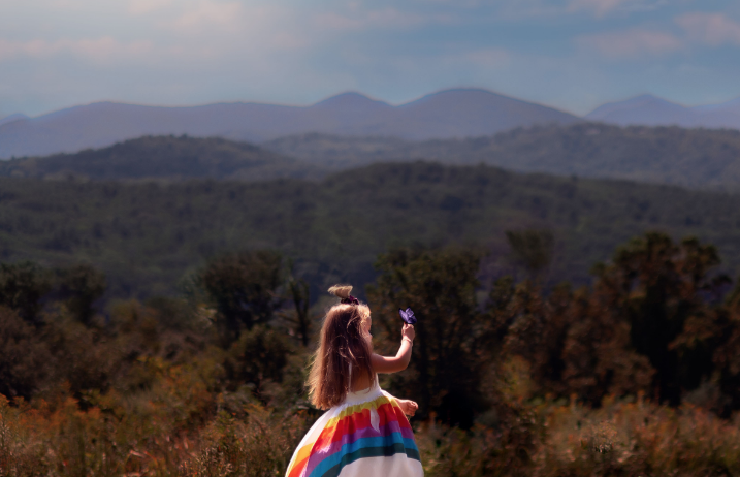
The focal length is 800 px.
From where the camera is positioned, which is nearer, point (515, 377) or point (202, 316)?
point (515, 377)

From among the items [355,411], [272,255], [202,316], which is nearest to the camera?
[355,411]

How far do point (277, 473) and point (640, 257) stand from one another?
147 feet

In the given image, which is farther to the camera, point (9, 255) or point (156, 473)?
point (9, 255)

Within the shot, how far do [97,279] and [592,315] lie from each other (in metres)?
28.1

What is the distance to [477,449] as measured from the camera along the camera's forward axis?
1058 centimetres

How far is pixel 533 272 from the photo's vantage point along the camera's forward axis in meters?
75.1

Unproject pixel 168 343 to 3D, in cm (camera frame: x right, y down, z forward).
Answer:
(-777, 411, 3304)

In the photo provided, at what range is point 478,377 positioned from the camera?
14952mm

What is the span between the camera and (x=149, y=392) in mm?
19322

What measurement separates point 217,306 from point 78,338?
4.28 m

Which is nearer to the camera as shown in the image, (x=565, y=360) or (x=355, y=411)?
(x=355, y=411)

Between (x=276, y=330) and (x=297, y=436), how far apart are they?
10.3 metres

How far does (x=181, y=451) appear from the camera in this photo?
8.50m

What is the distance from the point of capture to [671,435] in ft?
34.3

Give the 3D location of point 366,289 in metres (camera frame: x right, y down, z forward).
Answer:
(-0.02, 0.93, 14.83)

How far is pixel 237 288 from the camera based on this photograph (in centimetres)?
2706

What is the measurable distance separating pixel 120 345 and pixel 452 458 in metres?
20.1

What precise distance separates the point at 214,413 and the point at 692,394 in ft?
125

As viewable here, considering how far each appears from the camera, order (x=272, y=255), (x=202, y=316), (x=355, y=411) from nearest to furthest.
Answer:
(x=355, y=411) → (x=202, y=316) → (x=272, y=255)

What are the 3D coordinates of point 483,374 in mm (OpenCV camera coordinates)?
(2145, 2548, 14976)

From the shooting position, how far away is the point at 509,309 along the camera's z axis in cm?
1713

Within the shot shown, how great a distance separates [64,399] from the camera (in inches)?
625
